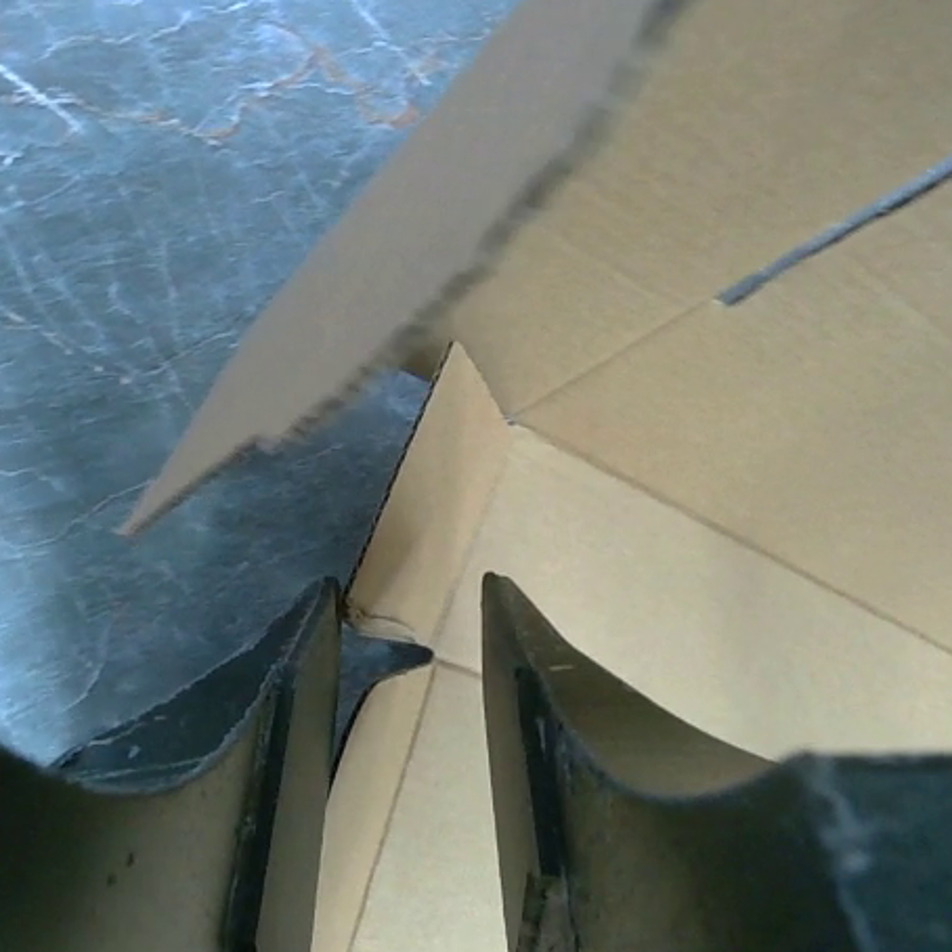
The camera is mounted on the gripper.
- I need to line up with the box @ (749,418). How far sideways? A rough figure will do.
- 3 inches right
- How far ahead of the fingertips, along the gripper's axis, is the box @ (749,418)? A rough figure will do.
- 2 inches
